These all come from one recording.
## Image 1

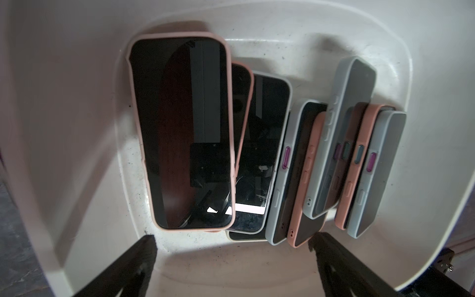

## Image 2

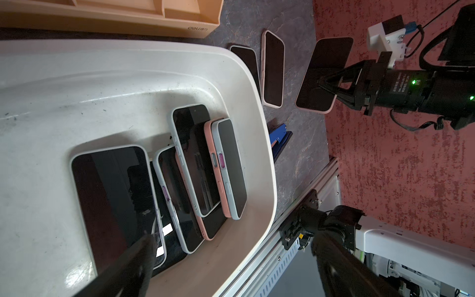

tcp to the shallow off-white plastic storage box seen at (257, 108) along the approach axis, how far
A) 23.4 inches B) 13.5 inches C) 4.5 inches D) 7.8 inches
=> D)
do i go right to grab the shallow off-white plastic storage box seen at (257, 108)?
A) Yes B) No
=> A)
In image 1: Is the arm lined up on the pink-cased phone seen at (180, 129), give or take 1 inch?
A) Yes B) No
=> B)
